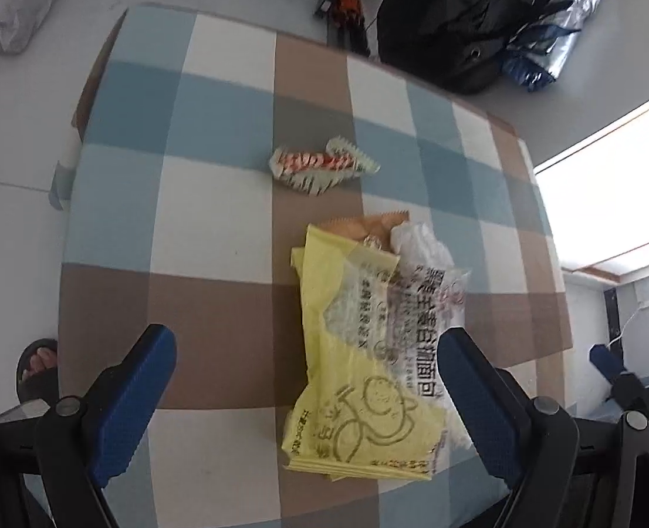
in the picture how much farther away the spot at pixel (98,63) is than the spot at pixel (202,145)
(in cm) Just the number.
3.9

Tell me the distance from the viewpoint to the spot at pixel (486,433). (in cm) Just the number.
7.7

Is it the spot at pixel (451,202) or the spot at pixel (262,300) that's farther from the camera?
spot at pixel (451,202)

Tell me the distance between the spot at pixel (262,300) and the spot at pixel (395,500). (in cm) Just the number.
15.1

